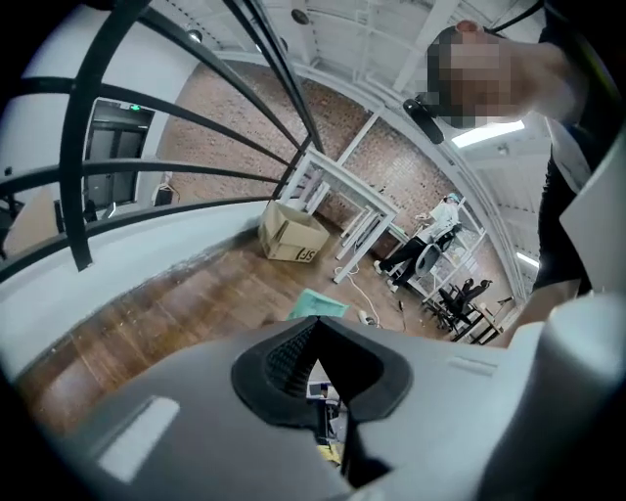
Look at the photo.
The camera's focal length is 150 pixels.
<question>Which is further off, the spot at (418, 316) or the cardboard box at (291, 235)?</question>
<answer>the spot at (418, 316)</answer>
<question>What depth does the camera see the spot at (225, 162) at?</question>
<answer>approx. 266cm</answer>
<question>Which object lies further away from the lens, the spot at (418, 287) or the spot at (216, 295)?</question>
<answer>the spot at (418, 287)</answer>
